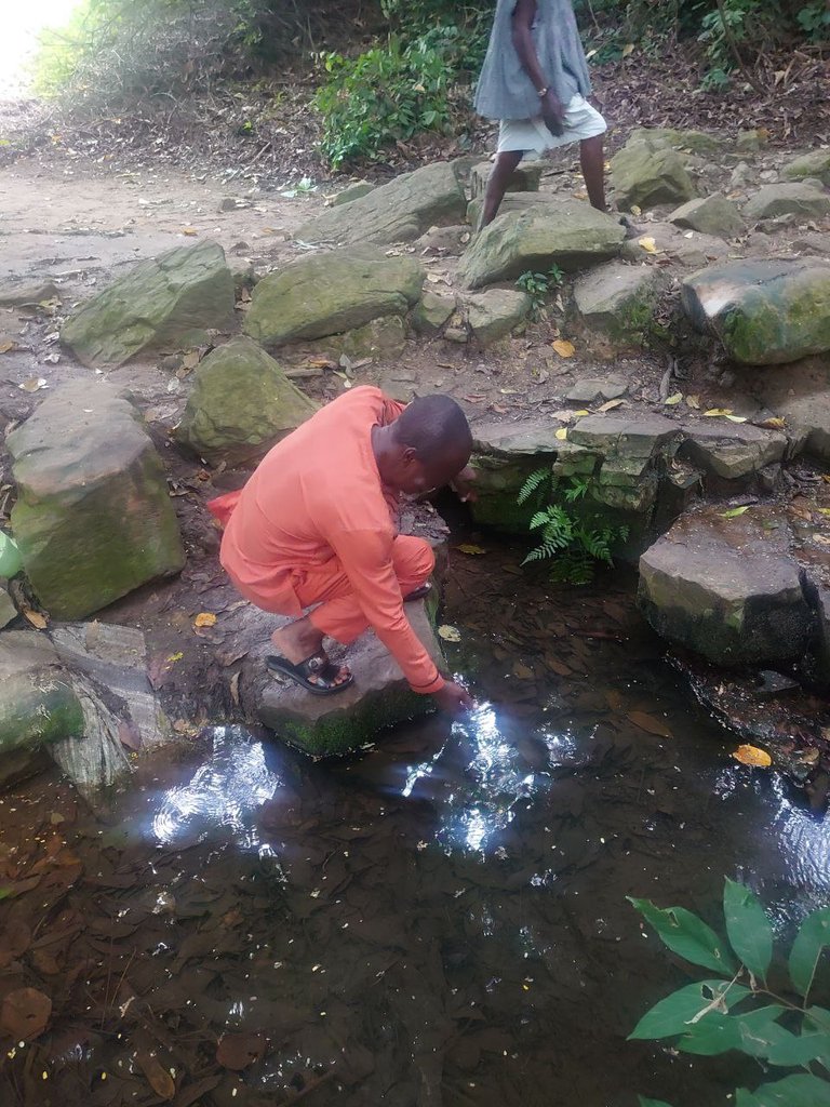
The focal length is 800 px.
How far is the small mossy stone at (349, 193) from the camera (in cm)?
697.9
